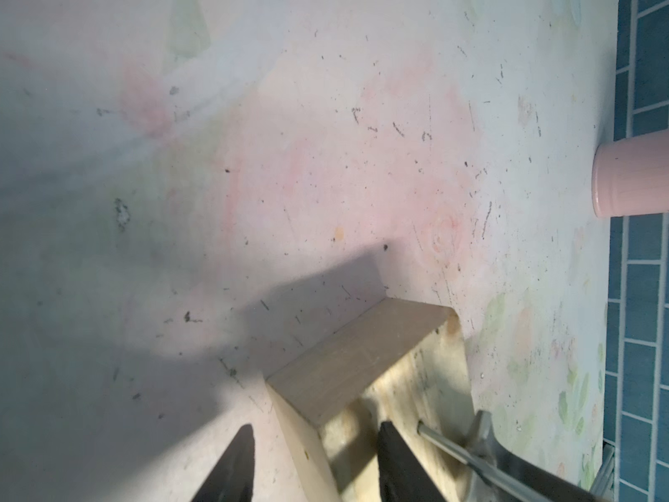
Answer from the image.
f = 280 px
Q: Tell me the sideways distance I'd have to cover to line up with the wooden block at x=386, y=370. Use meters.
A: About 0.024 meters right.
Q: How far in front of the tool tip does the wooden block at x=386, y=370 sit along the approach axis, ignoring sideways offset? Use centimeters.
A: Roughly 0.8 centimeters ahead of the tips.
